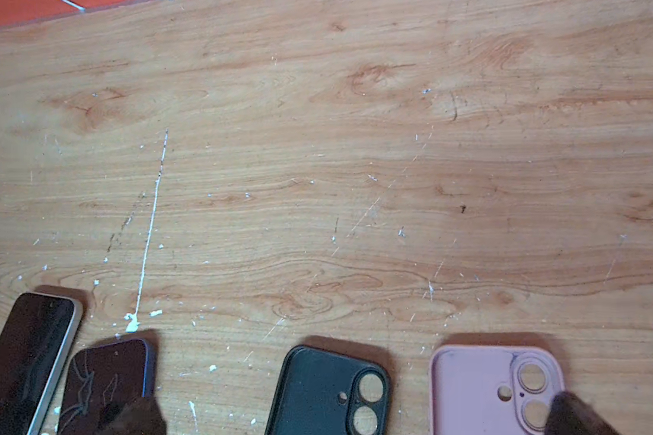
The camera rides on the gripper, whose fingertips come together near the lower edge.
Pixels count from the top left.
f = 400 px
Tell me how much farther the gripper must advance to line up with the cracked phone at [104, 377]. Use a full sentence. The gripper's remaining advance to be level with the cracked phone at [104, 377] is 14.3 cm.
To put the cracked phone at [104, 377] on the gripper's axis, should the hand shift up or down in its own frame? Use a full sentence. To aim directly at the cracked phone at [104, 377], the end effector must shift, in its own frame, down.
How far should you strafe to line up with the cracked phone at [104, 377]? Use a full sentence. The arm's lateral step to align the jaws with the cracked phone at [104, 377] is 18.2 cm to the left.
